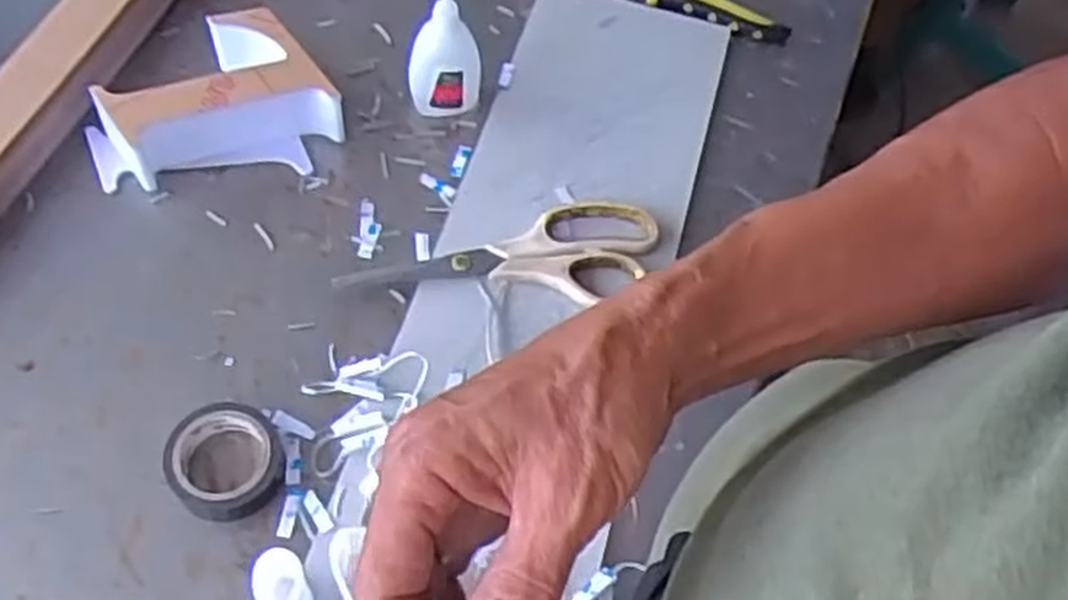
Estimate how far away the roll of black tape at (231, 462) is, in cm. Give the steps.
Edges: (162, 462), (285, 462)
Physical span ≈ 6.2 cm
Apparent span = 285 - 162 = 123 px
Focal length ≈ 980 px
Depth = focal length × physical span / apparent span = 980 × 6.2 / 123 = 49.4 cm
